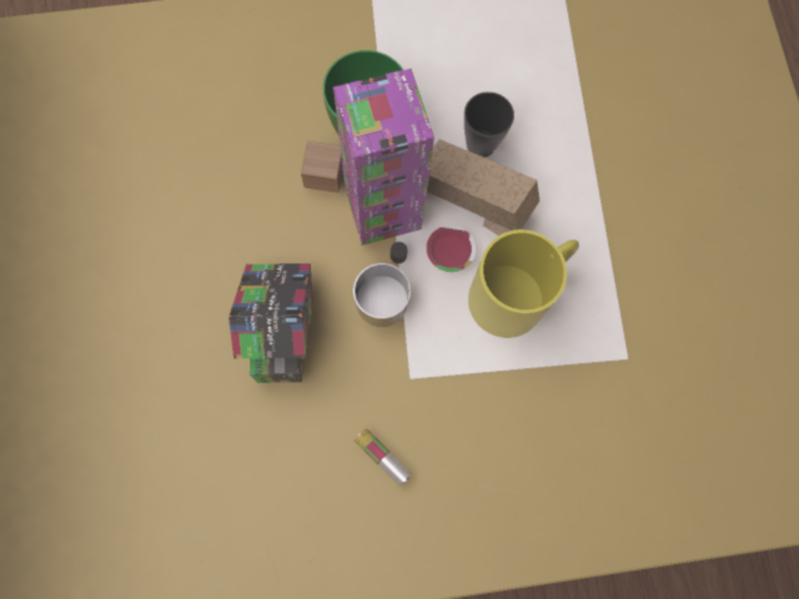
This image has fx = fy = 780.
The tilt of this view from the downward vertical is 15 degrees.
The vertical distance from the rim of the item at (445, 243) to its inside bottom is 0.9 centimetres.
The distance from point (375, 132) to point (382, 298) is 23.1 centimetres.
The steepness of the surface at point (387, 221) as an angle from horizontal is 90 degrees.
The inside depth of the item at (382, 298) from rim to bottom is 3.8 centimetres.
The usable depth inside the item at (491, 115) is 6.6 centimetres.
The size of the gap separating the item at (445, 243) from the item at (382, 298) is 3.9 centimetres.
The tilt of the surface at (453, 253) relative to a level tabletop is 0 degrees.
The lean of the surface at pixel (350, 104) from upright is 90 degrees.
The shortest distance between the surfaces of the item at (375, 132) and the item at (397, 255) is 1.3 centimetres.
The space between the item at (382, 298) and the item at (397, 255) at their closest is 1.7 centimetres.
